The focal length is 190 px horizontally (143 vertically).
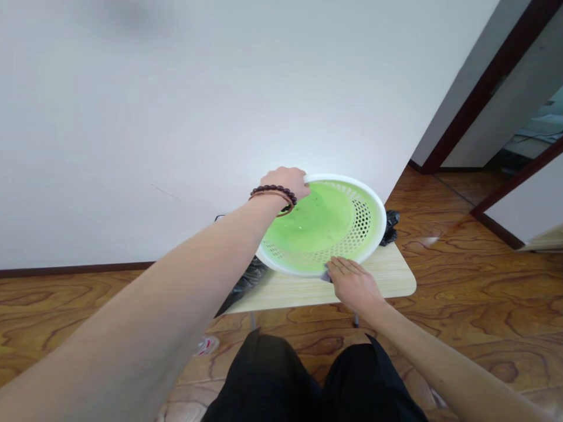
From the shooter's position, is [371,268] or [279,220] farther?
[279,220]

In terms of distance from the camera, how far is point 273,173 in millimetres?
305

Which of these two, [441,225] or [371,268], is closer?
[371,268]

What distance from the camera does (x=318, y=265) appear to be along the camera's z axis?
1.352ft

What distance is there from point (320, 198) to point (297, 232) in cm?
18.1

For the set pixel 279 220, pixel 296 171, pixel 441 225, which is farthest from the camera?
pixel 441 225

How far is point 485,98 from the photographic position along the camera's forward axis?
1.08m

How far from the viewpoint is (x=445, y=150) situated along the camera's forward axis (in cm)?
154.9

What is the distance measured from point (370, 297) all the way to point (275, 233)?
34.4cm

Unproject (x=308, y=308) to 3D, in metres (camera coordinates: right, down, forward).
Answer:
(0.123, 0.579, 0.818)

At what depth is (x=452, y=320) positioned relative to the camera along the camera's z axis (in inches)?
27.50

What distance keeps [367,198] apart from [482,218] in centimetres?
159.0

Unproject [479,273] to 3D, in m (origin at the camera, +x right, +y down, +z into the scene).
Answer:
(1.133, 0.479, 0.856)

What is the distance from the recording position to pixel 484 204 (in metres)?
1.12

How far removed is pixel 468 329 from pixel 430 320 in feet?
0.56

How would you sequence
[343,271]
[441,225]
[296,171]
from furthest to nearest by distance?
[441,225], [343,271], [296,171]

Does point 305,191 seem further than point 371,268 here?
No

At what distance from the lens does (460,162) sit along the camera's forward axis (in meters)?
1.60

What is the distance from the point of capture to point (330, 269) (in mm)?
365

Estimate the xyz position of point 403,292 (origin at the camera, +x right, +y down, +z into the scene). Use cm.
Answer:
(31.5, 28.3, 42.7)

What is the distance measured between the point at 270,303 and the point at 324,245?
0.22 m

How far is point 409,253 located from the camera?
988 millimetres

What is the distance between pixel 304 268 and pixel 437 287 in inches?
36.68
